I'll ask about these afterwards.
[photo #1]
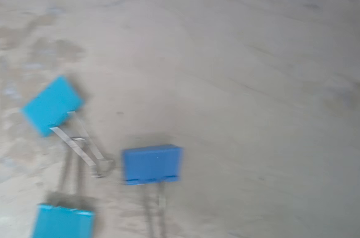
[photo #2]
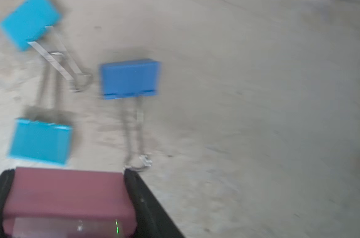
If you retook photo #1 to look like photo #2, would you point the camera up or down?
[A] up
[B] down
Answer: B
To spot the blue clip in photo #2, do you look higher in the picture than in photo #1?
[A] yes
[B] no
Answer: A
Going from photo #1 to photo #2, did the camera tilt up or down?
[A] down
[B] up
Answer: A
